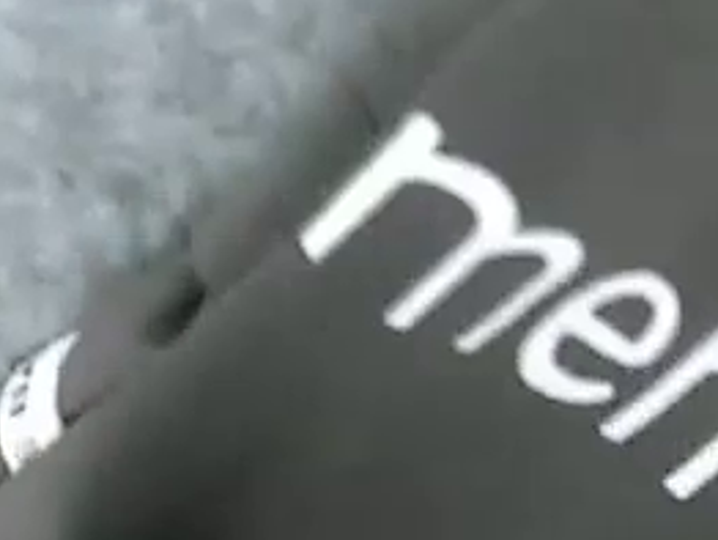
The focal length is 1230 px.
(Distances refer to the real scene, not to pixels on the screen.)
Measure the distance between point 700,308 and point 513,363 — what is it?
1.5 centimetres

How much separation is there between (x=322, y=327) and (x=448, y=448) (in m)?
0.015

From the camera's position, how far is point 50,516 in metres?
0.107

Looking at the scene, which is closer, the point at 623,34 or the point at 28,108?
the point at 623,34

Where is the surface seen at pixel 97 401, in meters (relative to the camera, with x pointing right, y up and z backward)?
(-0.022, -0.011, -0.100)

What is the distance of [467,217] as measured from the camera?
92 mm

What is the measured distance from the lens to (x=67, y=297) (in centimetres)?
11.7

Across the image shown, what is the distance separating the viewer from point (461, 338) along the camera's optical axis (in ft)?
0.323

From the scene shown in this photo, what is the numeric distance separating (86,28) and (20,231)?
0.020m

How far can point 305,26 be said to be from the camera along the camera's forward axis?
0.347 ft

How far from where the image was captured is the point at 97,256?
115 mm

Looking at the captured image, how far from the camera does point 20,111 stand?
0.360ft

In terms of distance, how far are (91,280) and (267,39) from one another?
28 mm

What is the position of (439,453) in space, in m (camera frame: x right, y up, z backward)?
(0.007, -0.015, -0.101)

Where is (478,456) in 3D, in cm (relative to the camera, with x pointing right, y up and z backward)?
(1.0, -1.5, -10.3)

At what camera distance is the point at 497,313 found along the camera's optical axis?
0.320 ft

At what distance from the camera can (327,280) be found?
9.5 cm

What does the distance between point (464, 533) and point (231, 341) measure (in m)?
0.027
